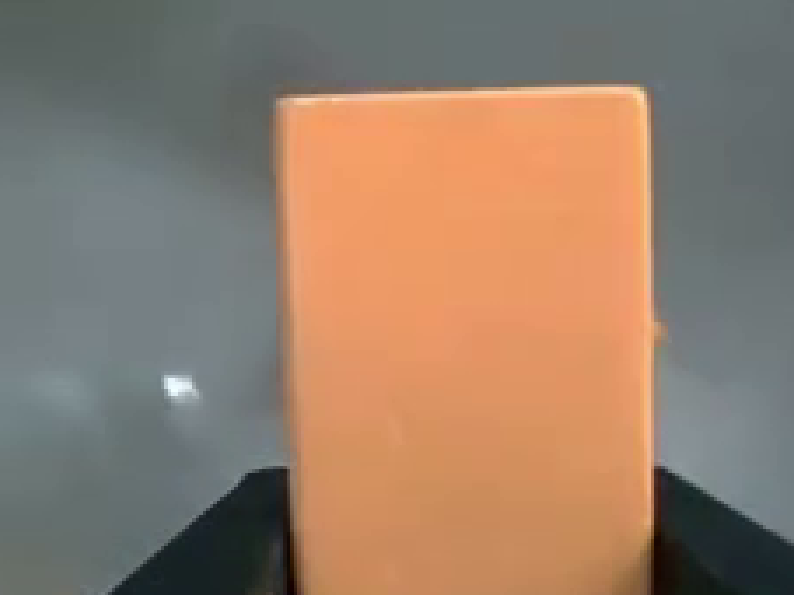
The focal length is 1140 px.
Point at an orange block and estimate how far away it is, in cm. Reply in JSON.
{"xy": [470, 446], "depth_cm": 8.9}
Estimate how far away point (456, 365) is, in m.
0.088
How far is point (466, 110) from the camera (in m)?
0.086
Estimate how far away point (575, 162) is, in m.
0.087
